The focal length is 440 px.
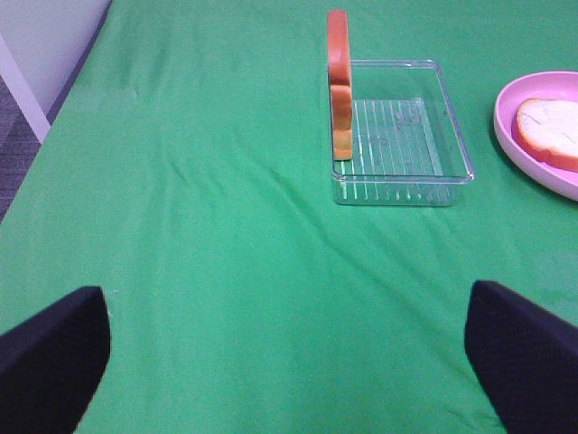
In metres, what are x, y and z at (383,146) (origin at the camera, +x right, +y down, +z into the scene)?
(0.110, -0.058, 0.511)

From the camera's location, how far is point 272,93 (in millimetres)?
572

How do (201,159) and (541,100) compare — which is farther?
(541,100)

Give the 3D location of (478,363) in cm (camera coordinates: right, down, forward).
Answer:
(4.9, 4.3, 11.6)

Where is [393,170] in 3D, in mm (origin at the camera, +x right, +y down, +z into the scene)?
(116, -29, 489)

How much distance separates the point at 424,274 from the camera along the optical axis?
40.6 cm

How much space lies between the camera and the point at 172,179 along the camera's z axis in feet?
1.569

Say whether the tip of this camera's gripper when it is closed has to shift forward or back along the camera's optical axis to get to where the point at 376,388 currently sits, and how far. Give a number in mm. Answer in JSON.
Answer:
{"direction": "forward", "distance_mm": 222}

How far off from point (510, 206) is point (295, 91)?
0.286 m

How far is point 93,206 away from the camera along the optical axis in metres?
0.454

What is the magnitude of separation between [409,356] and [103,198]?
1.080 ft

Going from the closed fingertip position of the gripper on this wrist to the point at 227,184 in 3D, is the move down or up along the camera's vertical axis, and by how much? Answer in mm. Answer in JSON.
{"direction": "up", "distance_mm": 45}

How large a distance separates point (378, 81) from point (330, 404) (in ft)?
1.277

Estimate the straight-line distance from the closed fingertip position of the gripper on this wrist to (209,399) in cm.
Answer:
25.4

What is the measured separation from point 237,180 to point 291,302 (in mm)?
153

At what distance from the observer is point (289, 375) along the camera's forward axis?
348 millimetres

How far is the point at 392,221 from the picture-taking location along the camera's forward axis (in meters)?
0.443

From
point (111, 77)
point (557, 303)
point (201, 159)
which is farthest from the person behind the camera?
point (111, 77)

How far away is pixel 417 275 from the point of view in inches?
15.95

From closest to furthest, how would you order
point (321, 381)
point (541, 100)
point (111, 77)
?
point (321, 381), point (541, 100), point (111, 77)

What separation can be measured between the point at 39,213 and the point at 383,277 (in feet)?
1.119

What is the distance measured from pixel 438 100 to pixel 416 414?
1.159ft

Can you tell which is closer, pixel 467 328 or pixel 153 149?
pixel 467 328

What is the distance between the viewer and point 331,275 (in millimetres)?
404

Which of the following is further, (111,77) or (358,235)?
(111,77)

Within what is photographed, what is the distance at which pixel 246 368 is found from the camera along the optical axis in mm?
352

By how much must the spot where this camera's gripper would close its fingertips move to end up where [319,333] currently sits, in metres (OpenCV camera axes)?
(0.026, 0.081, 0.249)
